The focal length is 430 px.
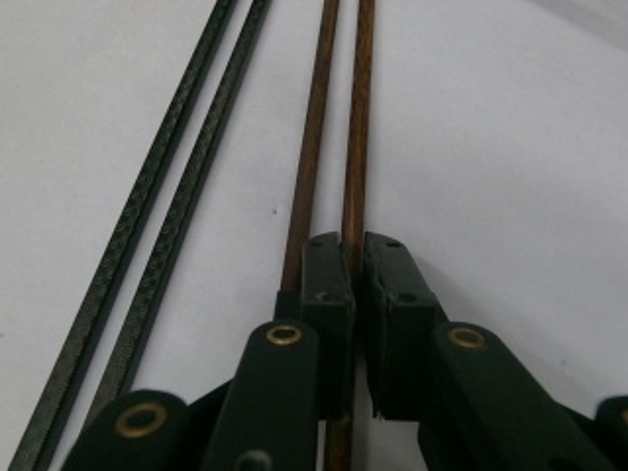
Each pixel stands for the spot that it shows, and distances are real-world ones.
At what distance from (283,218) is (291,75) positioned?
48 millimetres

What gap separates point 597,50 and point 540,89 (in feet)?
0.082

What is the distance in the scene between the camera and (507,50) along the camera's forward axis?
135 mm

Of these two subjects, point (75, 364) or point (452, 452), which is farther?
point (75, 364)

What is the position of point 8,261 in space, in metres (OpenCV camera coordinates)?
(-0.082, 0.007, 0.113)

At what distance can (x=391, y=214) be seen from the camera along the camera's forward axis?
0.380 feet

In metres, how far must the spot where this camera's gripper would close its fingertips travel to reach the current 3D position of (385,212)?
0.018

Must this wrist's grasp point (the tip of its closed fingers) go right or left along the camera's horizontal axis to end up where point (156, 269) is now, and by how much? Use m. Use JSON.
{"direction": "left", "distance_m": 0.048}

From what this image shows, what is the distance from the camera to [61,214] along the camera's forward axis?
117mm

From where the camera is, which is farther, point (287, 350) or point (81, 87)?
point (81, 87)

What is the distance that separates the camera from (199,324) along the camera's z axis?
0.352 feet

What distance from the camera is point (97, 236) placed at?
4.52 inches

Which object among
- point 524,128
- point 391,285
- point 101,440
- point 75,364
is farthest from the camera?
point 524,128

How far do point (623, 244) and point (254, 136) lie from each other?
4.13 inches

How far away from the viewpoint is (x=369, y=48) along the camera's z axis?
0.134 metres

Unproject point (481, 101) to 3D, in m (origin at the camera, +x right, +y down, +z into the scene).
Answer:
(0.050, -0.040, 0.128)

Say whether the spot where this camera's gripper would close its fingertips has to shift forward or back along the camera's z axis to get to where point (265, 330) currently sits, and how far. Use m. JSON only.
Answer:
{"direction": "back", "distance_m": 0.043}

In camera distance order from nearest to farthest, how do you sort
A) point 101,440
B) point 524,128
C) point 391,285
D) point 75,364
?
point 101,440 < point 391,285 < point 75,364 < point 524,128

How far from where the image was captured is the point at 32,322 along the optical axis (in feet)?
0.352

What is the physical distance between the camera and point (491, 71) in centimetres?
13.2

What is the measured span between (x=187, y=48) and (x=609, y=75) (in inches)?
5.18

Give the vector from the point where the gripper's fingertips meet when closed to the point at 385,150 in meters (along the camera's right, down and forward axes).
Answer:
(0.013, -0.031, 0.011)

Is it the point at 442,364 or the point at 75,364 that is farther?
the point at 75,364

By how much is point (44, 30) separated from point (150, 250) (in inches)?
3.49

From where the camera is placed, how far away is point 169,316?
10.8 centimetres

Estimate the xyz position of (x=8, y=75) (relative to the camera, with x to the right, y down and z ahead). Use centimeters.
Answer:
(-9.7, -5.1, 13.3)

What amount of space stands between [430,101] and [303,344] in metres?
0.092
